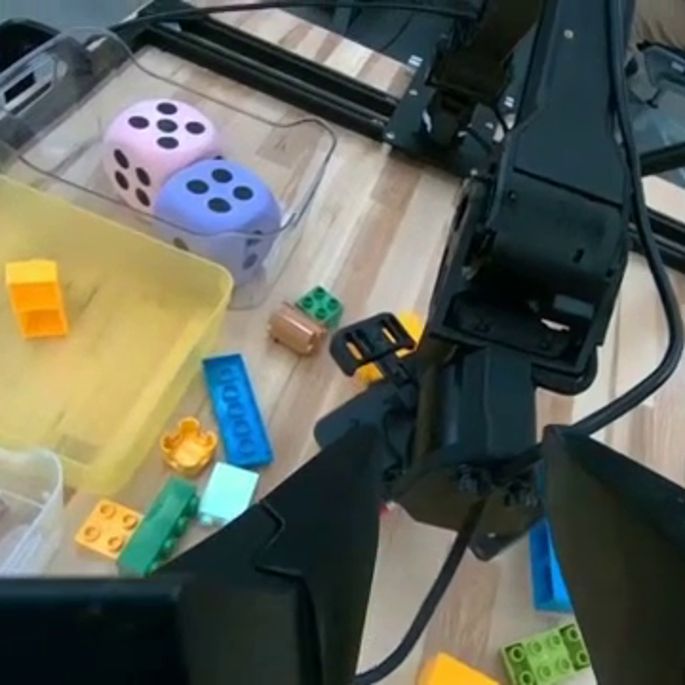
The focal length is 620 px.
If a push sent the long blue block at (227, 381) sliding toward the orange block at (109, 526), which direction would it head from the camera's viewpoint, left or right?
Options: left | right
left
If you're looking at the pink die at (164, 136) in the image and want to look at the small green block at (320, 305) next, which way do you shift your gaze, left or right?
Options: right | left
right
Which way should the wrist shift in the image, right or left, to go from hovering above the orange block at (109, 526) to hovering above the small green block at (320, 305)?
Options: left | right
right
